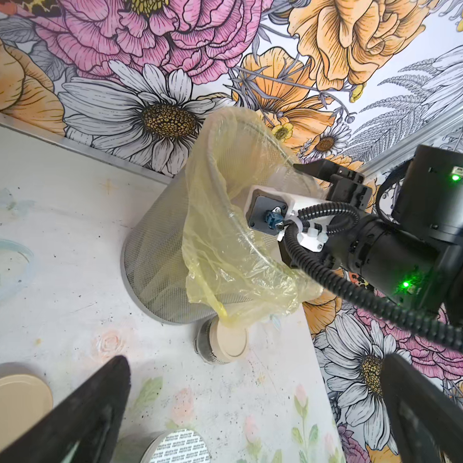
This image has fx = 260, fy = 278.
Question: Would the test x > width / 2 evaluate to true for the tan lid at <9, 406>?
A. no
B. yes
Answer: A

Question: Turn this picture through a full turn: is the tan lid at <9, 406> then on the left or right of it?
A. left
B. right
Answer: A

